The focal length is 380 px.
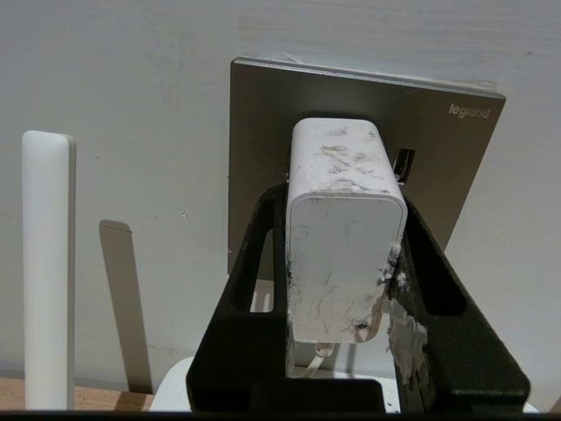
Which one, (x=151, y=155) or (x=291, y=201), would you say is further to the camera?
(x=151, y=155)

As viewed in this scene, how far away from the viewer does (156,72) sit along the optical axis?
0.135 metres

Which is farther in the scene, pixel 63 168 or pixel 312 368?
pixel 312 368

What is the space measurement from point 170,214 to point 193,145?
0.034 m

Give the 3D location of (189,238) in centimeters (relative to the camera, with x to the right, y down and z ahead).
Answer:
(-4.0, 1.2, 17.0)

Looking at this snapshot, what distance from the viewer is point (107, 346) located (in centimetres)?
21.3

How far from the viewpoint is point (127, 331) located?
20.6cm

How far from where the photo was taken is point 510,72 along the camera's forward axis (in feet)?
0.401

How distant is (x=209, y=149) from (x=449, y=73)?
0.294 feet

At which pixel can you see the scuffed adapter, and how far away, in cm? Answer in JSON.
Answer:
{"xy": [344, 234], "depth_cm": 9.9}

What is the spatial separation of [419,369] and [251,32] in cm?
11.0

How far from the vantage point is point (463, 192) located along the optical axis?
139 millimetres

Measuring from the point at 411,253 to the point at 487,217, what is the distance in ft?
0.226

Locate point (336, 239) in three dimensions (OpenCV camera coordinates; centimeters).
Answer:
(1.5, 0.8, 10.0)

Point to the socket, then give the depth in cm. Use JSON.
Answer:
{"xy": [446, 170], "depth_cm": 13.4}

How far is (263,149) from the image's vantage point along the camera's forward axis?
13.7 cm

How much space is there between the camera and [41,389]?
0.133 m

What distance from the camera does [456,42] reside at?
0.120 meters

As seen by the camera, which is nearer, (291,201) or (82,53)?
(291,201)
